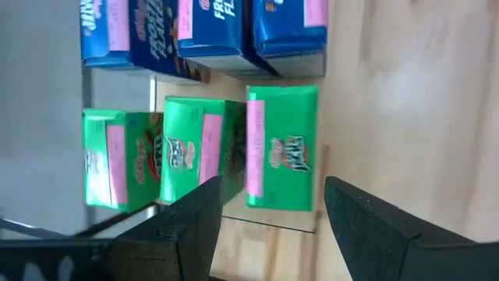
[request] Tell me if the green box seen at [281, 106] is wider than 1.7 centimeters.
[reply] yes
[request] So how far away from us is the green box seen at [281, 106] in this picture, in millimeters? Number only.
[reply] 138
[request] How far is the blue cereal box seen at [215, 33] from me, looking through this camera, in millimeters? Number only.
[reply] 144
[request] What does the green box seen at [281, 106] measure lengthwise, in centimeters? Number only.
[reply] 6.7
